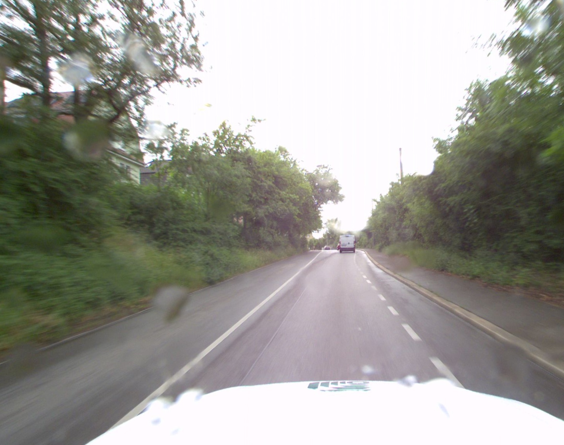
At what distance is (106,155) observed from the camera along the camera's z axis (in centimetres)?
1225

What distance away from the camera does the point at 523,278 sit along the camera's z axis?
841 centimetres

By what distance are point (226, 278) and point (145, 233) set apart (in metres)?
4.10

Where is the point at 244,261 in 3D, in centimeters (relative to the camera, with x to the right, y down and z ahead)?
(-224, 256, 2496)

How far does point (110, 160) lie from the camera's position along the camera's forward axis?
13.6 meters

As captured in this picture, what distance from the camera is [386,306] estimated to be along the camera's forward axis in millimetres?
8185

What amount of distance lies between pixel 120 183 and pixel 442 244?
1357 centimetres

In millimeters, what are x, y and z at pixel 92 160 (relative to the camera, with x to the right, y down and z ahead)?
(-5098, -1677, 11365)

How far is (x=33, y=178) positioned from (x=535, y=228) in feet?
40.1

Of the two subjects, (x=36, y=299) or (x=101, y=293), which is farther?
(x=101, y=293)

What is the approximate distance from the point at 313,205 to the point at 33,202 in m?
56.4

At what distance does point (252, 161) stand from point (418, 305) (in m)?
26.1

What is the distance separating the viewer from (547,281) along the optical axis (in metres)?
7.83

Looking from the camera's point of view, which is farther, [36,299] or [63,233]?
[63,233]

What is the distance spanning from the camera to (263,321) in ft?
24.3

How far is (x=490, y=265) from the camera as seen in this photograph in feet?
35.8

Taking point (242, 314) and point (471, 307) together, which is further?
point (242, 314)

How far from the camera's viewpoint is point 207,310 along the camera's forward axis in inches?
377

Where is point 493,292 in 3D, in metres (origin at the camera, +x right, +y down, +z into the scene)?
(5.16, 1.67, 8.43)

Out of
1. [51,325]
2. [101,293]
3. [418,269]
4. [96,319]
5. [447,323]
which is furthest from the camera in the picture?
[418,269]

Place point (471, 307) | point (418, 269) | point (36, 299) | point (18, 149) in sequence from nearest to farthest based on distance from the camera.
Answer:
point (471, 307) → point (36, 299) → point (18, 149) → point (418, 269)

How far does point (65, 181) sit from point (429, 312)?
9692mm

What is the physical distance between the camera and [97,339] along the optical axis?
24.8 feet
